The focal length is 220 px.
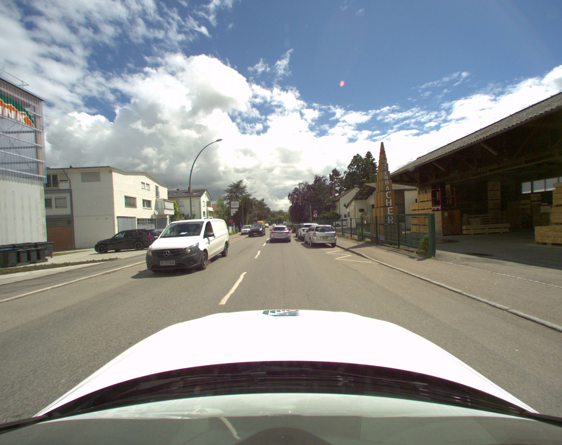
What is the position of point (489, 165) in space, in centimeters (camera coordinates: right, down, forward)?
(1383, -373, 1517)

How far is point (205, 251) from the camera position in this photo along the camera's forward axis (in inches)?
322

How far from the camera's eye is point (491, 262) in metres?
7.46

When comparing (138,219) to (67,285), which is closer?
(67,285)

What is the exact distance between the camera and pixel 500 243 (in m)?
11.8

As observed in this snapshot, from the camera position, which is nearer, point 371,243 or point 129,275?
point 129,275

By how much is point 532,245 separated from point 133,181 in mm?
39307

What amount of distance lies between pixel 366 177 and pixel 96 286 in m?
72.5

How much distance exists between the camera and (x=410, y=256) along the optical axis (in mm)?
9429

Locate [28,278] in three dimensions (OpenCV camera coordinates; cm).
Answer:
(-883, 192, 771)

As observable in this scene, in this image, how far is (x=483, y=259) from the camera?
801 centimetres

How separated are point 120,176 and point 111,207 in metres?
4.44

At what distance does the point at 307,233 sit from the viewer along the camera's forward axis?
16549 mm

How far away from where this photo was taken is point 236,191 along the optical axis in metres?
61.8

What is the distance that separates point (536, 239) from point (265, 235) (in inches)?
936

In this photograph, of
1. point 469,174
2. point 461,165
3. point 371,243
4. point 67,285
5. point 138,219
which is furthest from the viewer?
point 138,219

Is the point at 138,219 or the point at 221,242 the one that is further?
the point at 138,219

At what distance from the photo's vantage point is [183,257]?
7740 mm

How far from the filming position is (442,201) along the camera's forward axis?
1796cm

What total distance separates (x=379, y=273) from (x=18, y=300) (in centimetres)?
960

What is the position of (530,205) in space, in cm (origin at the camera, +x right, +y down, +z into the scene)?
(2228, -150, 2036)

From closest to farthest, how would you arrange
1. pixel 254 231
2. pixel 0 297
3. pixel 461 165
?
pixel 0 297
pixel 461 165
pixel 254 231

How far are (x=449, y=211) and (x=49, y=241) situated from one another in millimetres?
31093
